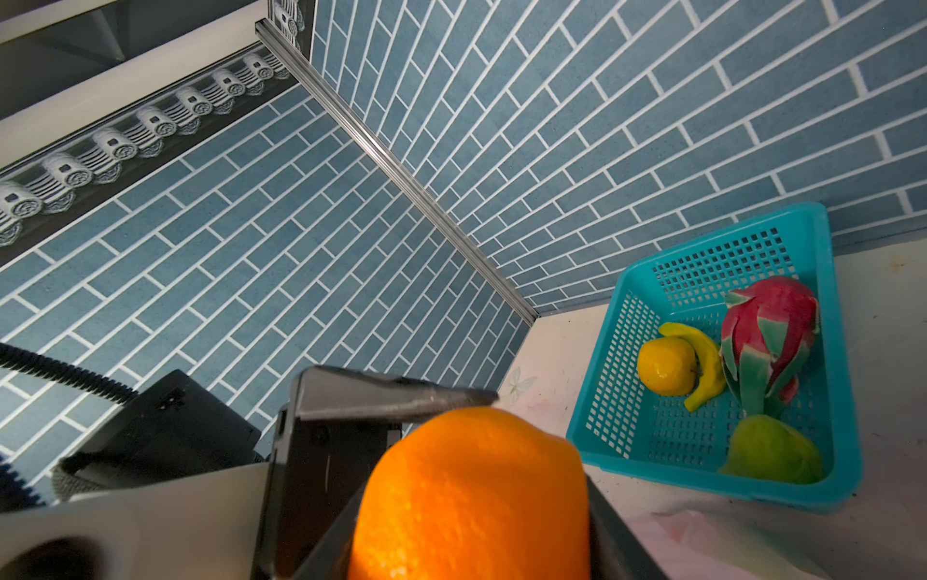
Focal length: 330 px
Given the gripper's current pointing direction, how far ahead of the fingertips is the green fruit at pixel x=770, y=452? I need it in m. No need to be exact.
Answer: 0.14 meters
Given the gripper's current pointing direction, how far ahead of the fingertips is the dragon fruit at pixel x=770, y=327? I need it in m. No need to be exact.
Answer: 0.24 meters
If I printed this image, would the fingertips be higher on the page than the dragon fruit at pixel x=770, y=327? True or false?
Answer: False
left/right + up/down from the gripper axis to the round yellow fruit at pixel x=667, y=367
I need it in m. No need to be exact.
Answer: 0.27 meters to the right, then 0.18 meters down
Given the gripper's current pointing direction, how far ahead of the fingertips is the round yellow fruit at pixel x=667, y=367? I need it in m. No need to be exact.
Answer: 0.29 meters
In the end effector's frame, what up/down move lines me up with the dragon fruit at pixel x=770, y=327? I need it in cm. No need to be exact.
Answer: 9 centimeters down
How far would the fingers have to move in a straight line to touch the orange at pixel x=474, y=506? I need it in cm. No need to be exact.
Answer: 3 centimeters
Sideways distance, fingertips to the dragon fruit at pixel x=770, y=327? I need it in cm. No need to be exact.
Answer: 33 centimeters to the right
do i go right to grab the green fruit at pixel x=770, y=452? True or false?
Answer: True
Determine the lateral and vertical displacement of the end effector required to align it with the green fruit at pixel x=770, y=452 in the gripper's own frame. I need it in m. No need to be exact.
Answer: 0.28 meters to the right, then 0.16 meters down
